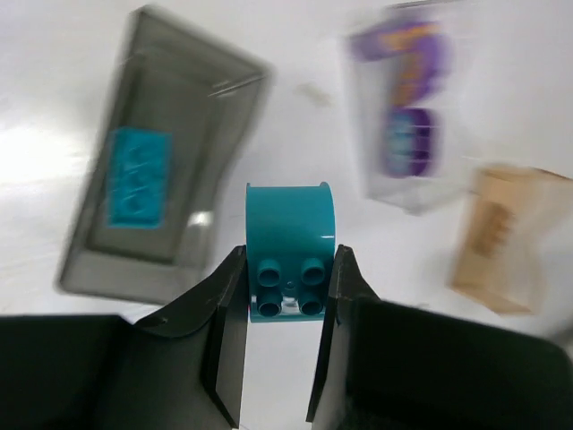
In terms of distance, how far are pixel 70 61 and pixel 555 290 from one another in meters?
0.677

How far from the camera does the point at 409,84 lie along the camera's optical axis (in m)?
0.303

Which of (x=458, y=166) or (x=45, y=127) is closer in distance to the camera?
(x=45, y=127)

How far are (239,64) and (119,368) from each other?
0.264 m

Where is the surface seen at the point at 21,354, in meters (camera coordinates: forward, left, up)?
(0.036, 0.028, -0.014)

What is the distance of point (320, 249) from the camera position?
0.127 meters

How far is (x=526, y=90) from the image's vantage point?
1.355 ft

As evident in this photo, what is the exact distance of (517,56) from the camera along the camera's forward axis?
1.292 ft

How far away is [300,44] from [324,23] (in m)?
0.029

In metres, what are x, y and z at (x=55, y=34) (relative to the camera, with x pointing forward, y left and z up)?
(0.215, 0.143, 0.114)

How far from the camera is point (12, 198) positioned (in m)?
0.224

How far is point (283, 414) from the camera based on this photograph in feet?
1.177

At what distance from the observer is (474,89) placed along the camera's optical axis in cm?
37.6

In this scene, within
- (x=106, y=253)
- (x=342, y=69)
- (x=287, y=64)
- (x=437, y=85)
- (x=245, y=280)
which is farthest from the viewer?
(x=437, y=85)

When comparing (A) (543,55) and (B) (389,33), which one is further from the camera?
(A) (543,55)

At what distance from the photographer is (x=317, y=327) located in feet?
1.157

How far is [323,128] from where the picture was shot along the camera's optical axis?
30.8cm

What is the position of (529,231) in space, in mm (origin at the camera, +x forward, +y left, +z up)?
(475, -332, -18)

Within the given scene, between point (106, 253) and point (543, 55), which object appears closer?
point (106, 253)

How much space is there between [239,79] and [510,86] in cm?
32.5

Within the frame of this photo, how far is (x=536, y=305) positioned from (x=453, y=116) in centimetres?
34.8

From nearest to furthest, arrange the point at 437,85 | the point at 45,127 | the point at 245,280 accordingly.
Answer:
1. the point at 245,280
2. the point at 45,127
3. the point at 437,85

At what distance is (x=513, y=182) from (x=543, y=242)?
0.430 feet
